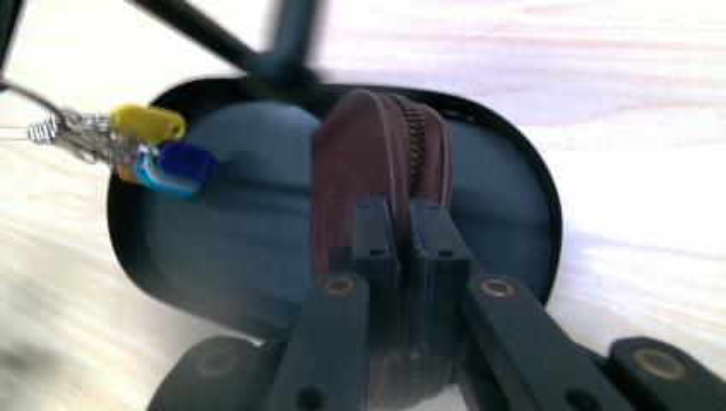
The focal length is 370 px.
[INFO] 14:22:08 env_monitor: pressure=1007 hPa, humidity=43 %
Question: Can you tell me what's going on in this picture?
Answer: A black gripper is positioned at a dark reddish-brown zippered pouch over a dark oval tray on a light wood-grain surface, with a bunch of colorful tags at the left.

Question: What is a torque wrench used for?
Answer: It is used to tighten bolts or nuts to a specific torque.

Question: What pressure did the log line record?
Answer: 1007 hPa

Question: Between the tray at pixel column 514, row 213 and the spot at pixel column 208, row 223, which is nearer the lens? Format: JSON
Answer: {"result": "tray at pixel column 514, row 213"}

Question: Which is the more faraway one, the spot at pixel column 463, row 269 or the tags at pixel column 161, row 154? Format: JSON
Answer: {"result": "tags at pixel column 161, row 154"}

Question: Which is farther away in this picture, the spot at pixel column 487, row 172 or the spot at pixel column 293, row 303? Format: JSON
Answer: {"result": "spot at pixel column 293, row 303"}

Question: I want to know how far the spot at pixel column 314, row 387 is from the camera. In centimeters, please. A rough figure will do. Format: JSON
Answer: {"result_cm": 5}

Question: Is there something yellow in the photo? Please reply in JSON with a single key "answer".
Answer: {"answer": "yes"}

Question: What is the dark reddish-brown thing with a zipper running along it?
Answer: It is a small zippered pouch or case.

